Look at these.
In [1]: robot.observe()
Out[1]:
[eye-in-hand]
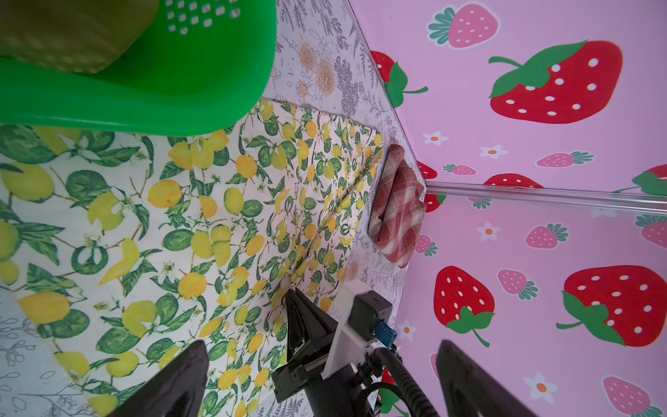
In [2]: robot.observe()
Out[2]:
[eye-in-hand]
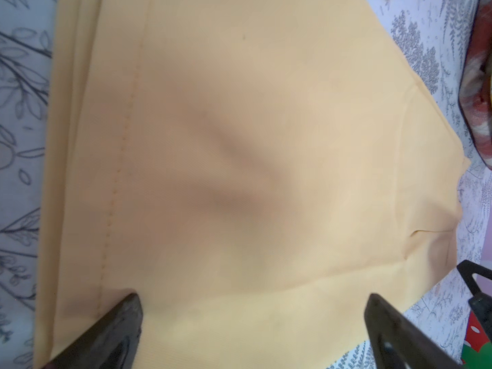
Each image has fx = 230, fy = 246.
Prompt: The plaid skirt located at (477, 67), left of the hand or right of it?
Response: Right

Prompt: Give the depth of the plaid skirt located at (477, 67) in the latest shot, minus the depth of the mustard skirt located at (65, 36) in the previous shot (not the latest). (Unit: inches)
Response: 6.5 inches

